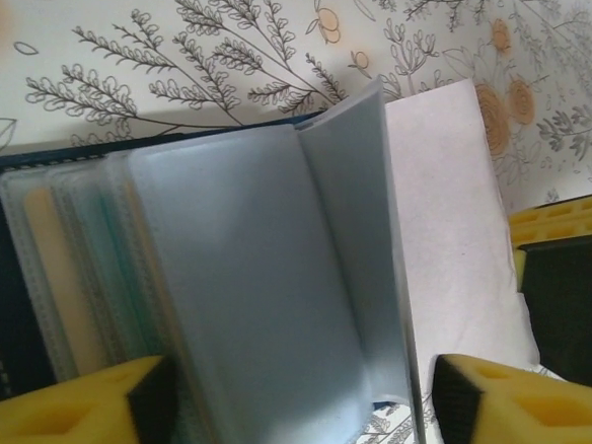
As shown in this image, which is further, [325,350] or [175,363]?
[325,350]

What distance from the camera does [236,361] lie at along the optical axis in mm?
99

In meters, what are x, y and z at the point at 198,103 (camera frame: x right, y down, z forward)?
(-0.030, -0.036, 0.120)

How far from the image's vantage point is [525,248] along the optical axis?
0.122 m

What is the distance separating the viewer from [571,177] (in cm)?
25.6

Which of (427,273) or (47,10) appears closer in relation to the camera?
(47,10)

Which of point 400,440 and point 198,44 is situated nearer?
point 198,44

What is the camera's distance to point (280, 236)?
4.45 inches

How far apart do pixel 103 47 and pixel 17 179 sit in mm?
43

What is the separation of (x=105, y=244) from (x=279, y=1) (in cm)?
10.4

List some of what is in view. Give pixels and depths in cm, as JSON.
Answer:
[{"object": "tan card", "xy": [56, 290], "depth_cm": 9.2}, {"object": "teal card", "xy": [117, 279], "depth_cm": 9.5}]

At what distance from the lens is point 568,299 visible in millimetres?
117

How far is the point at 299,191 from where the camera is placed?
12.0 cm

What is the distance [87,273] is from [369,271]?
0.077 metres

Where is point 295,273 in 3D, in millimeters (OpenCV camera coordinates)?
(0, 15, 115)

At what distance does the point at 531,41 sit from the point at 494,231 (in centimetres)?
16.8

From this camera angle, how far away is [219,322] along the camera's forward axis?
98mm

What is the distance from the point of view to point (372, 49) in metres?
0.164
